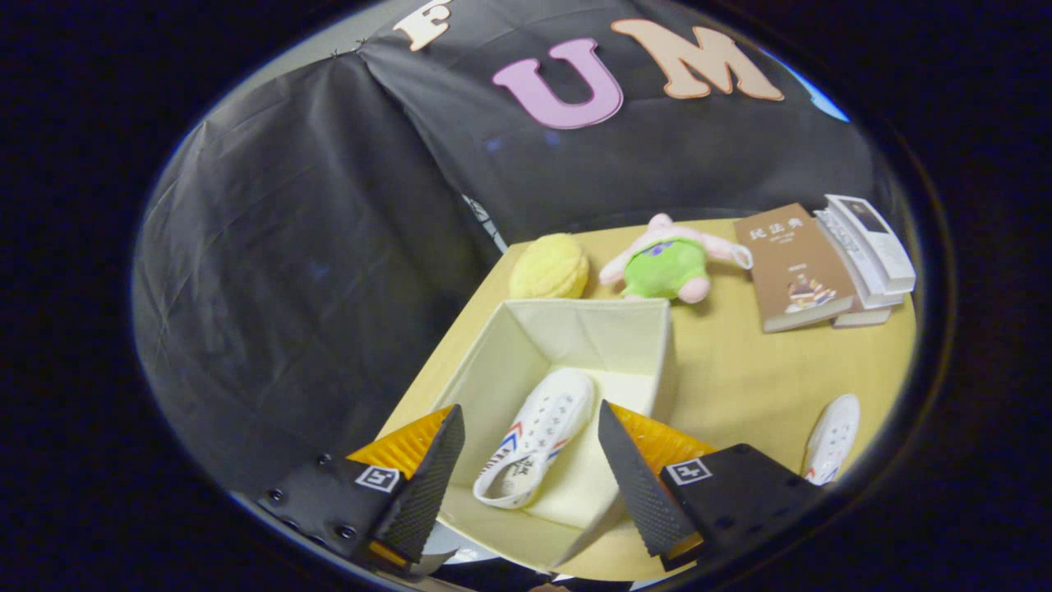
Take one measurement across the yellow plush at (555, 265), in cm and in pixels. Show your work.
Real size ≈ 14.0 cm
Edges: (514, 265), (588, 265)
Size in pixels = 588 − 514 = 74 px
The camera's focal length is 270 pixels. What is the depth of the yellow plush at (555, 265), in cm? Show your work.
Depth = focal length × real size / size in pixels = 270 × 14.0 / 74 = 51.1 cm
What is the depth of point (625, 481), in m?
0.087
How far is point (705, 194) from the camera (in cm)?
54.3
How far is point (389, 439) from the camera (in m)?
0.095
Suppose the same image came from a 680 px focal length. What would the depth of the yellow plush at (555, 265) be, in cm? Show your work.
Depth = focal length × real size / size in pixels = 680 × 14.0 / 74 = 128.6 cm
